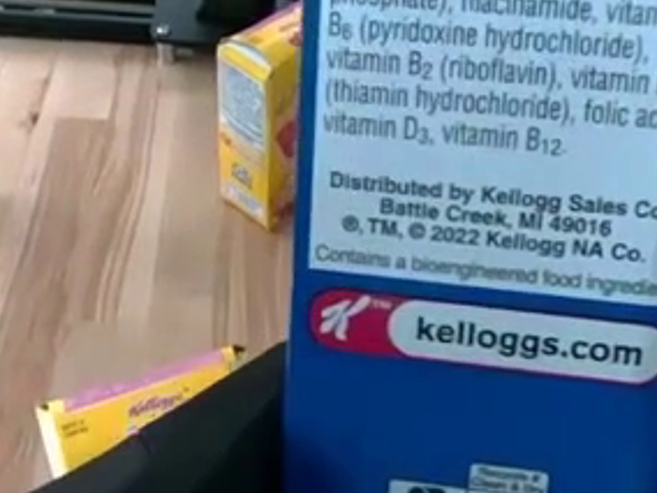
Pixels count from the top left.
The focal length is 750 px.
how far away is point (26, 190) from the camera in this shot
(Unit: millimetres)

495 millimetres

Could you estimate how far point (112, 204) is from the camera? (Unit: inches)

19.4 inches

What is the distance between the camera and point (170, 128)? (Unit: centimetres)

54.5 centimetres

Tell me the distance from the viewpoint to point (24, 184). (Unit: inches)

19.6 inches

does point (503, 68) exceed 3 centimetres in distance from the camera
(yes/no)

Yes

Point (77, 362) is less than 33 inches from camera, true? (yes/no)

Yes

